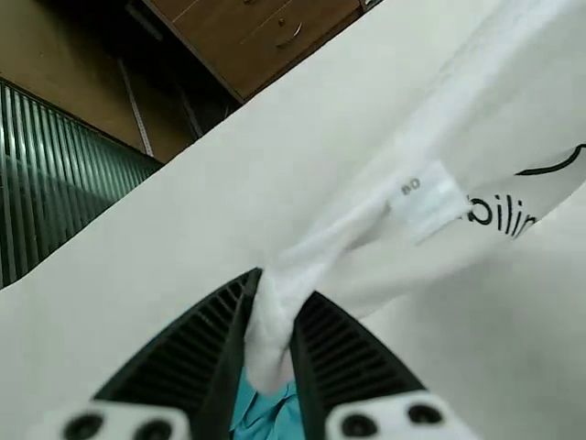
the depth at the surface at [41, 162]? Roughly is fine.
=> 42 inches
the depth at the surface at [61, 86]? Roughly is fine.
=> 53 inches
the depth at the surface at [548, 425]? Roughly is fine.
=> 11 inches
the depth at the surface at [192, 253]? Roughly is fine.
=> 18 inches
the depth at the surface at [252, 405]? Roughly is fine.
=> 14 inches
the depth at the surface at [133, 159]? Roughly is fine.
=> 59 inches
